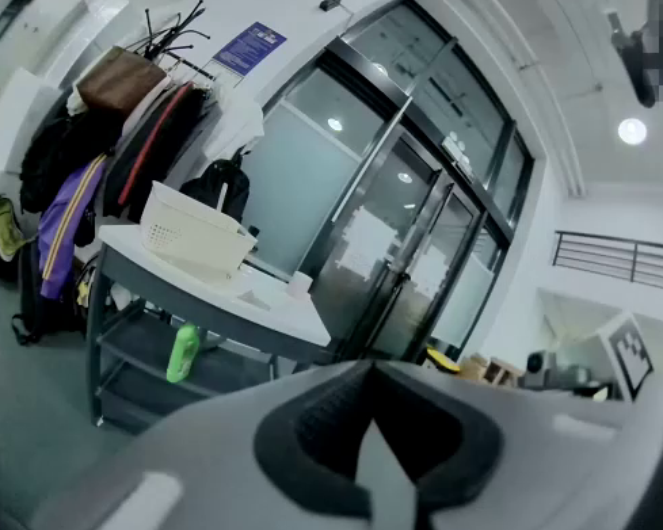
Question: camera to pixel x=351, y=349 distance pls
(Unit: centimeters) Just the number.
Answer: 204.0

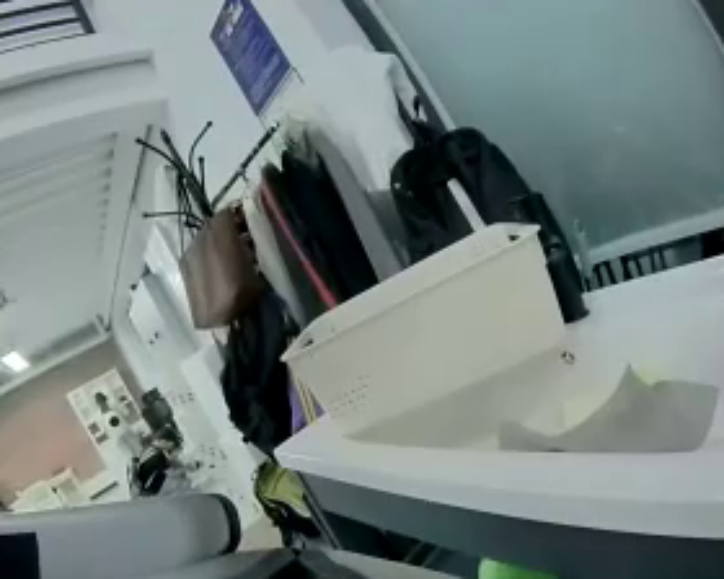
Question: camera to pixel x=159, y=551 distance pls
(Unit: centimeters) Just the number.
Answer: 8.7

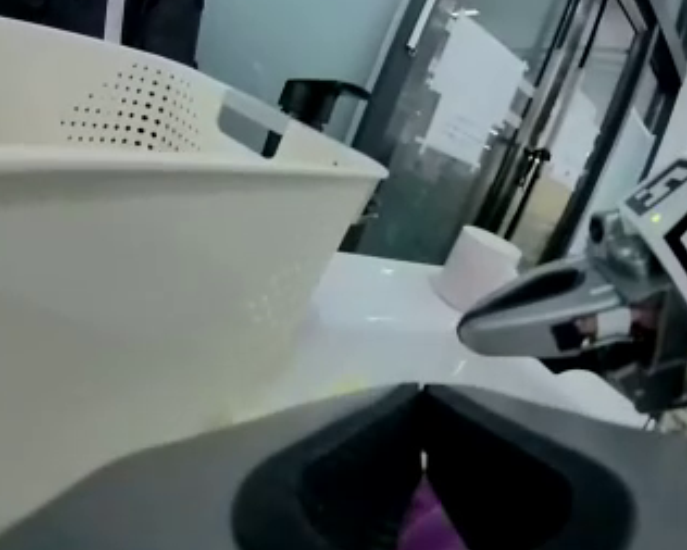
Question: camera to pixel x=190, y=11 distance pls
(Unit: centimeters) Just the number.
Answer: 37.6

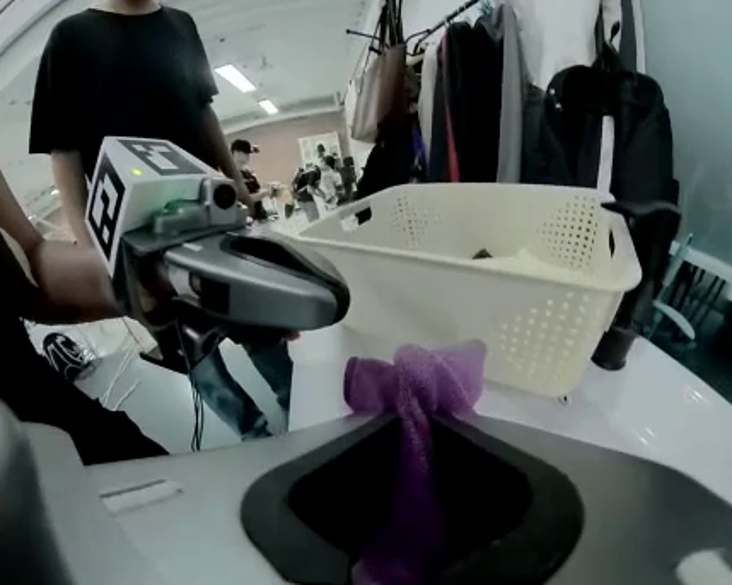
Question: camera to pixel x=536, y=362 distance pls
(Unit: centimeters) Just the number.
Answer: 18.2

